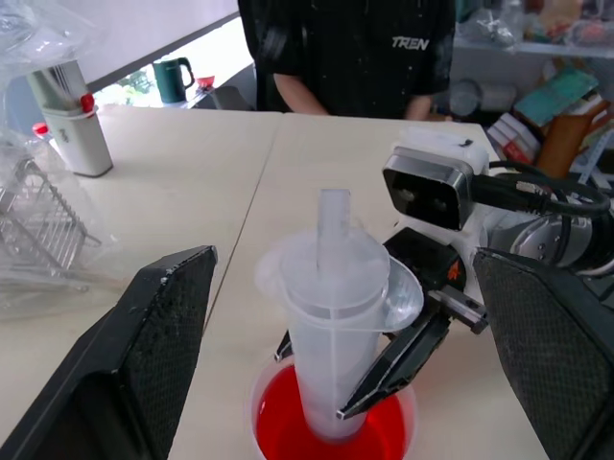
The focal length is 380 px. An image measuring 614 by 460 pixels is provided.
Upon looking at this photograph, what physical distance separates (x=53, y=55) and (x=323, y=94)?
699 mm

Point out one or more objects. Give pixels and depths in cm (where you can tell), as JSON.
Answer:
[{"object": "red cup", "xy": [289, 422]}, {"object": "syringe", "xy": [336, 335], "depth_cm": 14.8}]

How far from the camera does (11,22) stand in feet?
0.917

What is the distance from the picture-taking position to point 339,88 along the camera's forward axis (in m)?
0.906

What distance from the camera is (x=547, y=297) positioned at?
0.234 ft

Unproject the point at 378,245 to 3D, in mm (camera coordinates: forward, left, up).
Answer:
(145, -27, -5)

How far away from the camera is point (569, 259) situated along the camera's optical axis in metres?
0.275

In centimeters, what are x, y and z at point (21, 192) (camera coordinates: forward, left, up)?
(30.9, 23.7, 3.3)

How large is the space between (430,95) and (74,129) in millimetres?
767

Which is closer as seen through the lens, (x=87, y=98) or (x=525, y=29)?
(x=87, y=98)

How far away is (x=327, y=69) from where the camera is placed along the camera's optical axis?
88.8 centimetres

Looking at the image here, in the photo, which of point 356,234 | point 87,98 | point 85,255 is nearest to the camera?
point 356,234

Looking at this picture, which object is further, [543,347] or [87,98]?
[87,98]

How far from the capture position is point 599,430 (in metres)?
0.063

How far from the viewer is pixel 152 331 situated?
0.217ft

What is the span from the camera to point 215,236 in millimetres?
455

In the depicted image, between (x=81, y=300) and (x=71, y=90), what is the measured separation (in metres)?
0.286

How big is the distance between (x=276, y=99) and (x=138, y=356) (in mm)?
963
